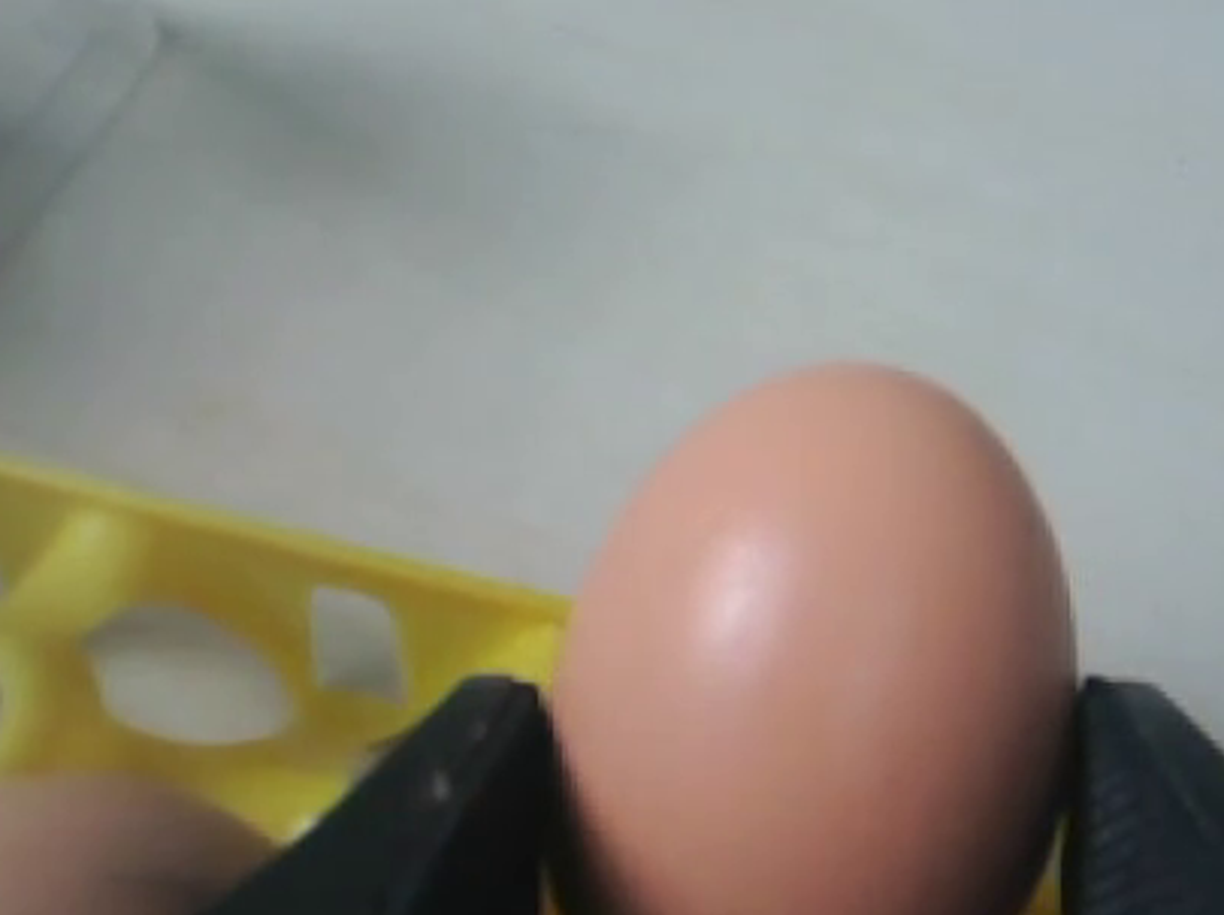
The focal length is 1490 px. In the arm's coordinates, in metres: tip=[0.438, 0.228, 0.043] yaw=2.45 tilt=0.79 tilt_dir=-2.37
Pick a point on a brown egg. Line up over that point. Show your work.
Brown egg: at (814, 699)
Going straight down, the gripper lands at: (815, 780)
Gap right in the image: about -0.003 m
Gap up in the image: about 0.002 m
Image right, in the arm's axes = (cos(yaw), sin(yaw)) = (cos(2.45), sin(2.45)) = (-0.770, 0.638)
Image up, in the arm's axes = (-sin(yaw), cos(yaw)) = (-0.638, -0.770)
Move = gap right * image right + gap up * image up = -0.003 * (-0.770, 0.638) + 0.002 * (-0.638, -0.770) = (0.001, -0.003) m
Target = tip + move = (0.438, 0.228) + (0.001, -0.003) = (0.439, 0.225) m
Distance to move = sqrt(0.001^2 + (-0.003)^2) = 0.003 m
Lined up already (within 0.02 m)? 0.003 < 0.02, so yes
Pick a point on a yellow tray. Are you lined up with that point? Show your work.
Yellow tray: at (49, 617)
Going straight down, the gripper lands at: (815, 780)
Gap right in the image: about -0.070 m
Gap up in the image: about 0.017 m
Image right, in the arm's axes = (cos(yaw), sin(yaw)) = (cos(2.45), sin(2.45)) = (-0.770, 0.638)
Image up, in the arm's axes = (-sin(yaw), cos(yaw)) = (-0.638, -0.770)
Move = gap right * image right + gap up * image up = -0.070 * (-0.770, 0.638) + 0.017 * (-0.638, -0.770) = (0.043, -0.058) m
Target = tip + move = (0.438, 0.228) + (0.043, -0.058) = (0.481, 0.170) m
Distance to move = sqrt(0.043^2 + (-0.058)^2) = 0.072 m
Lined up (within 0.02 m)? 0.072 >= 0.02, so no
